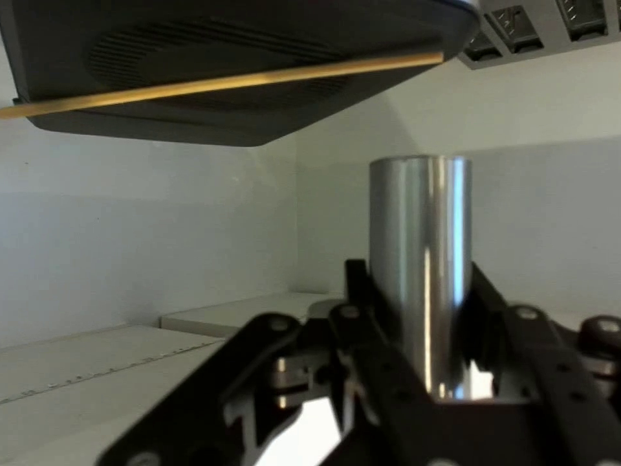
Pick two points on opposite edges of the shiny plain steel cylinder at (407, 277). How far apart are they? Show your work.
Physical size ≈ 2.8 cm
Endpoints: (372, 278), (471, 276)
Size in the image = √((471 - 372)² + (278 - 276)²) = 99 px
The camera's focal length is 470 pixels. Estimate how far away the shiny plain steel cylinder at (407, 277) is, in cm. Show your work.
Depth = focal length · physical size / size in the image = 470 · 2.8 / 99 = 13.3 cm
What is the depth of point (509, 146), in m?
0.667
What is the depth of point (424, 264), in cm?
13.0
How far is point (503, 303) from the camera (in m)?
0.131
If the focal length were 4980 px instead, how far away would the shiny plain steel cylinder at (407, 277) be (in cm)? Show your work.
Depth = focal length · physical size / size in the image = 4980 · 2.8 / 99 = 140.8 cm
